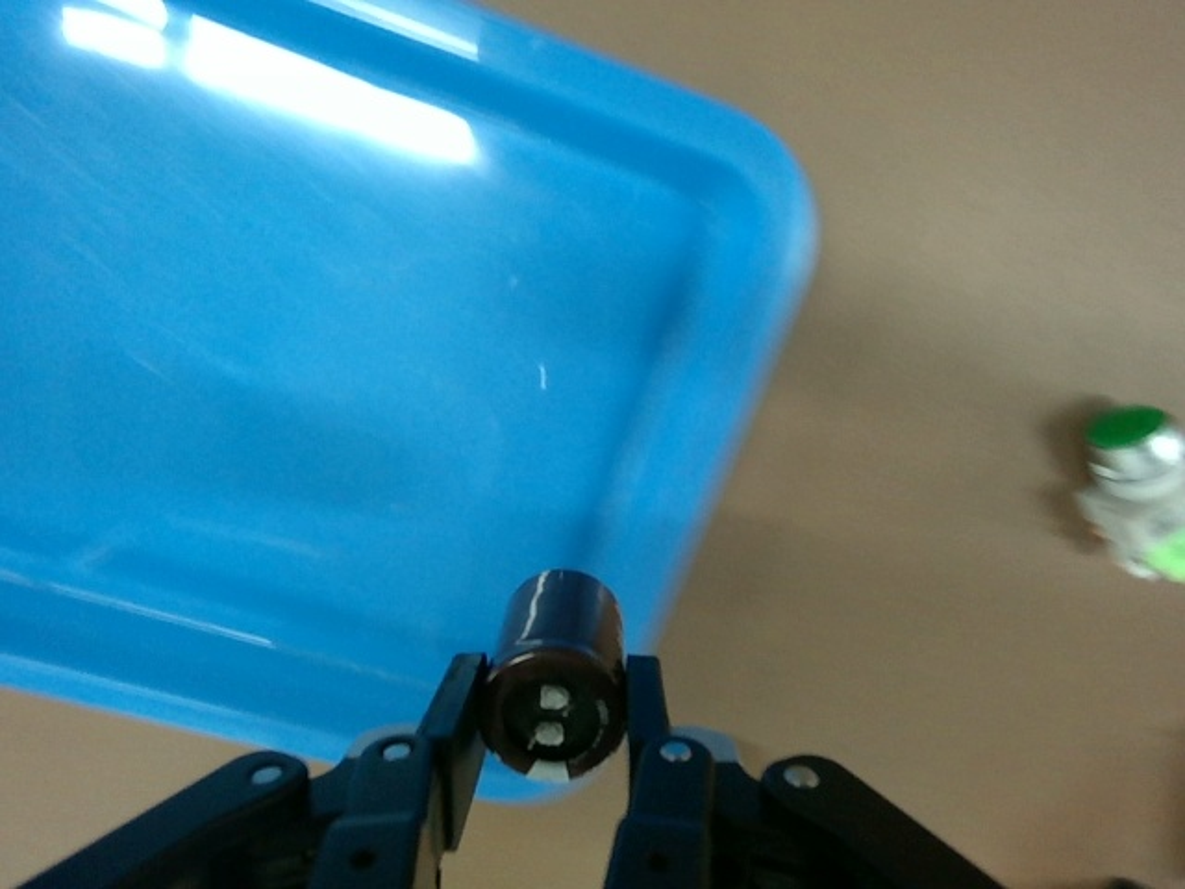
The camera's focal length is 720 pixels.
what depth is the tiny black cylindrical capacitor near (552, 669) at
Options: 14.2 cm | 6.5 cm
14.2 cm
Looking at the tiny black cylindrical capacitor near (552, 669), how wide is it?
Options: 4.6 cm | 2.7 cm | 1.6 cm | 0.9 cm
2.7 cm
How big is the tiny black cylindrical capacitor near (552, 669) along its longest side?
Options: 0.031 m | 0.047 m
0.047 m
